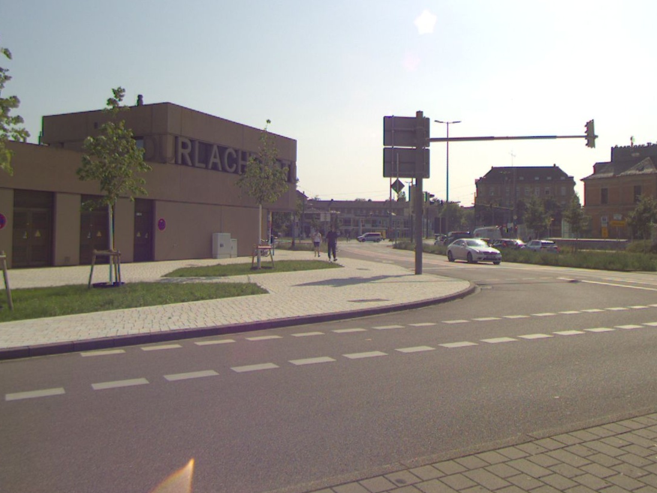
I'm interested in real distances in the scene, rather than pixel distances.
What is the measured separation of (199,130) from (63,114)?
7524mm

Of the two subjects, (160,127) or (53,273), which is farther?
(160,127)

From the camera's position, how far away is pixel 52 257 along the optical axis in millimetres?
23459

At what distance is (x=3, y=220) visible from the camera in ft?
70.1

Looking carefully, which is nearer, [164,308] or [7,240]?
[164,308]

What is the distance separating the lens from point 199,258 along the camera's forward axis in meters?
28.2

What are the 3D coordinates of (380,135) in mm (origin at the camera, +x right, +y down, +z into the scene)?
(2104, -4275, 23343)

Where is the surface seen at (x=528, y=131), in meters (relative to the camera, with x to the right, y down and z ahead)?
(8.33, -4.59, 24.29)

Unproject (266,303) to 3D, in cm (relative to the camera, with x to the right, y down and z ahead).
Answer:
(-120, 106, 1155)

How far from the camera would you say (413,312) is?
10.9 meters

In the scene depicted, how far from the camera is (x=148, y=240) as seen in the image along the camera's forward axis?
1115 inches

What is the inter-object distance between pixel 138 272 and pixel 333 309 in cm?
1239

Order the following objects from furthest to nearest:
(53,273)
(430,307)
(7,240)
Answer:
(7,240) → (53,273) → (430,307)

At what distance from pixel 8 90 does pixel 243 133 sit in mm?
24051

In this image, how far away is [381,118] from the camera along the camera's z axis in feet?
76.7

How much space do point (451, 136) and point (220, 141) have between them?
14577mm

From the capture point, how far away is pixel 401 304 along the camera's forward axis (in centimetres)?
1209

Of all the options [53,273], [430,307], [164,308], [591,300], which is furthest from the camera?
[53,273]

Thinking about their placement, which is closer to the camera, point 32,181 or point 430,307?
point 430,307

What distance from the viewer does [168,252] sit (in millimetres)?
29446

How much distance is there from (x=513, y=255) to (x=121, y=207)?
83.2 feet

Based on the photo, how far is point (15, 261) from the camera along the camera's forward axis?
876 inches

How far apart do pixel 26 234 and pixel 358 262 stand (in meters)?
13.4
